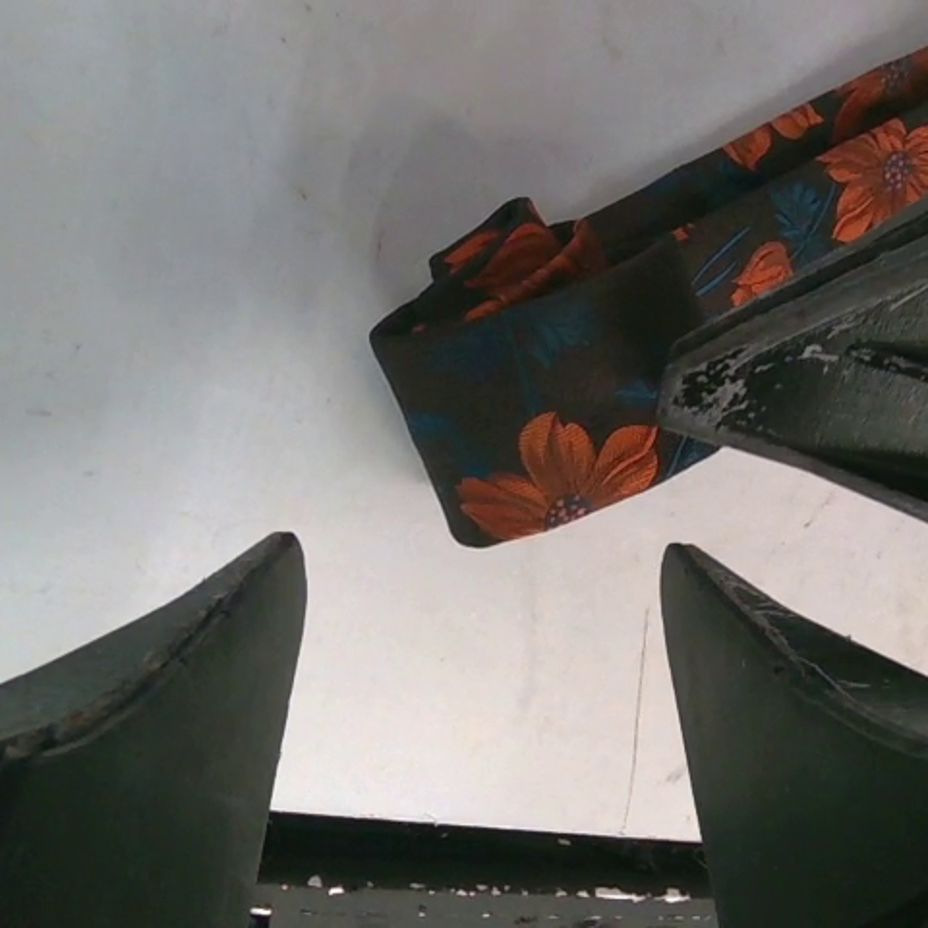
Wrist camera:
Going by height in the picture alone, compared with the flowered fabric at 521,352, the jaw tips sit lower.
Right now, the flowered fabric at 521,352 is 4 centimetres from the gripper tips.
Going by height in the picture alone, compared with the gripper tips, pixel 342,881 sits lower.
